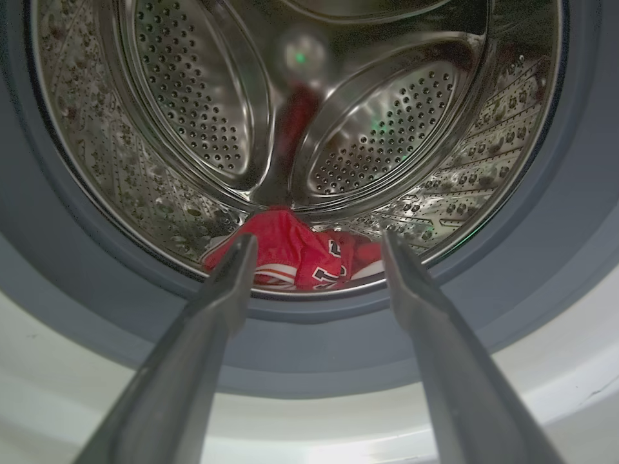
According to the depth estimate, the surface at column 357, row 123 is 503 millimeters from the camera.
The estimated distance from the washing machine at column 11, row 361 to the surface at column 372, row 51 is 501 millimeters.
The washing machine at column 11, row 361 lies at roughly 207 millimeters from the camera.
